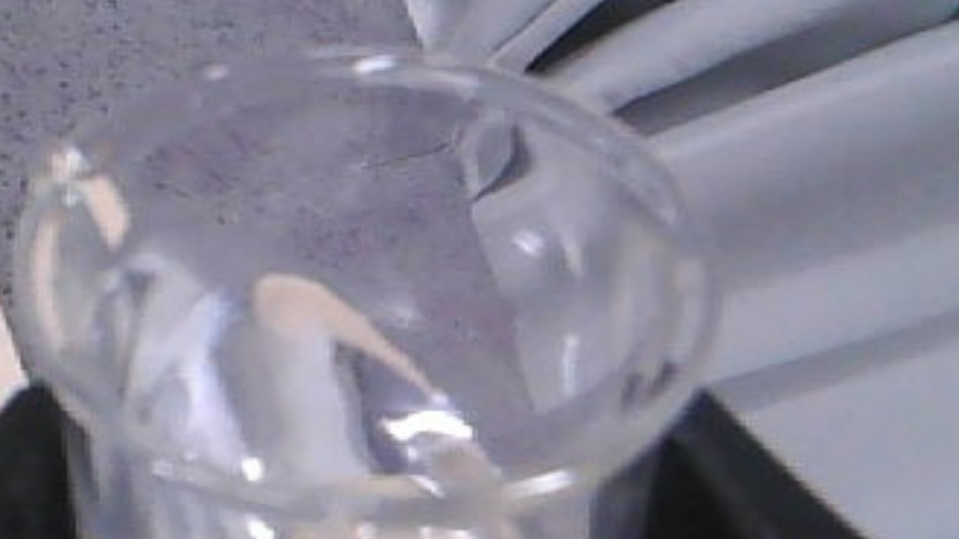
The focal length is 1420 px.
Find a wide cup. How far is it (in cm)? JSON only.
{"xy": [365, 307], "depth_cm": 13.1}
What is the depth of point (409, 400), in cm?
13.6
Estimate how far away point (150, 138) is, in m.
0.12
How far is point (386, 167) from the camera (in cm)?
12.3
